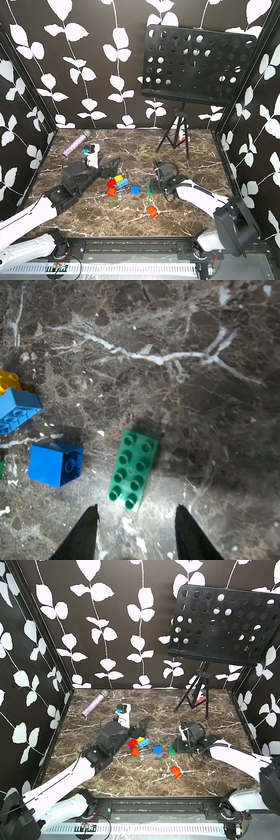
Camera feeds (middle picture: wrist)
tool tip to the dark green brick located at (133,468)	4.5 cm
